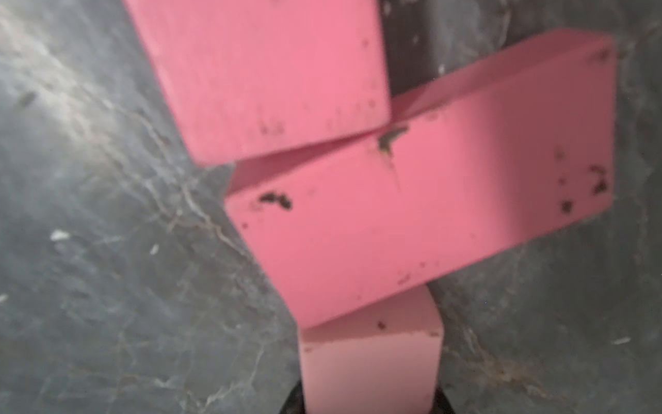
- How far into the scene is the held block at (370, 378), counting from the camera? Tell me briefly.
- Measured from the camera, the held block at (370, 378) is 72 mm away.
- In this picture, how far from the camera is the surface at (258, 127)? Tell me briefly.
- The surface at (258, 127) sits 48 mm from the camera.
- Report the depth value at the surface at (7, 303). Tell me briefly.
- The surface at (7, 303) lies at roughly 76 mm from the camera.
